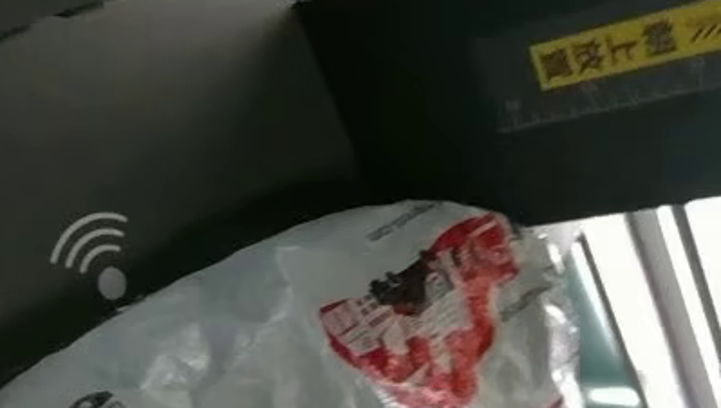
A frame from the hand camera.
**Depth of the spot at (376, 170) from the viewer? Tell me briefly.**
Approximately 431 mm.

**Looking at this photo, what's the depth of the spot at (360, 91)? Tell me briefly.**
Somewhere near 415 mm.

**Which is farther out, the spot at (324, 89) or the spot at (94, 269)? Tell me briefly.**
Looks like the spot at (324, 89).

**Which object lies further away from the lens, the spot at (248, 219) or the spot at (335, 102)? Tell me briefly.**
The spot at (335, 102) is further.

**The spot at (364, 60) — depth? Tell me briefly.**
I'd say 405 mm.

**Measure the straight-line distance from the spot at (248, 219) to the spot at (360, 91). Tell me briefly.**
About 96 mm, straight-line.

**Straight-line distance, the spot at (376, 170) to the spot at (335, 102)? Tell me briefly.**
Approximately 44 mm.

